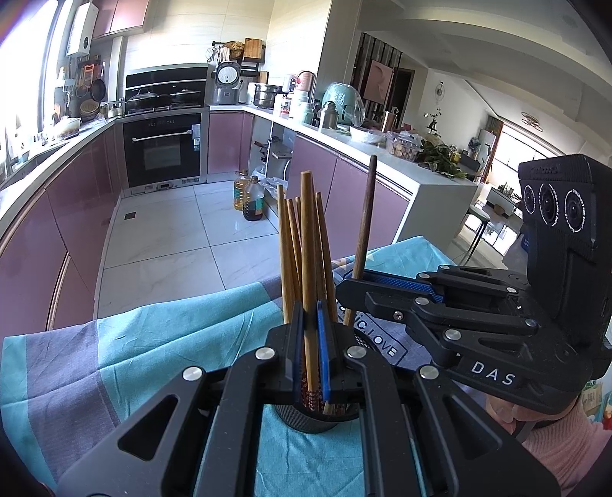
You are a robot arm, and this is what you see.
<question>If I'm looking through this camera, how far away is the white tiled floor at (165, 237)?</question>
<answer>141 centimeters.</answer>
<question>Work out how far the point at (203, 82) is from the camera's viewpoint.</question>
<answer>173 centimeters.</answer>
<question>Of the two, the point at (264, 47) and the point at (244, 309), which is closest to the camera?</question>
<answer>The point at (244, 309).</answer>
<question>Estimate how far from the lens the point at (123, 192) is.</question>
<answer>166 centimeters.</answer>
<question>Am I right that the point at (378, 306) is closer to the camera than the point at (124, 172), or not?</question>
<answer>Yes.</answer>
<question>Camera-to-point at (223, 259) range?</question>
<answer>137 centimeters.</answer>
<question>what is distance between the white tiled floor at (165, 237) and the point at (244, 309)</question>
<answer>143 centimeters.</answer>
